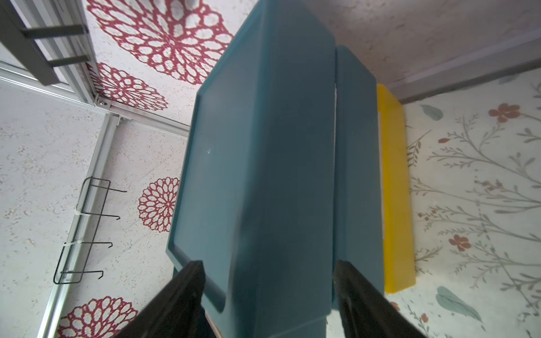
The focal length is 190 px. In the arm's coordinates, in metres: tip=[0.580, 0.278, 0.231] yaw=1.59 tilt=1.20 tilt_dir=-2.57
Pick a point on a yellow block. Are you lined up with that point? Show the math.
Yellow block: at (399, 255)
Going straight down, the gripper lands at: (269, 273)
Offset right in the picture ~ 0.000 m
Offset up in the picture ~ 0.013 m
Picture right, in the arm's axes = (cos(yaw), sin(yaw)) = (cos(1.59), sin(1.59)) = (-0.019, 1.000)
Picture up, in the arm's axes = (-sin(yaw), cos(yaw)) = (-1.000, -0.019)
Move = offset right * picture right + offset up * picture up = 0.000 * (-0.019, 1.000) + 0.013 * (-1.000, -0.019) = (-0.013, 0.000) m
New position = tip + move = (0.580, 0.278) + (-0.013, 0.000) = (0.567, 0.278) m
Distance to move = sqrt((-0.013)**2 + 0.000**2) = 0.013 m
Lined up (within 0.02 m)? 0.013 < 0.02, so yes
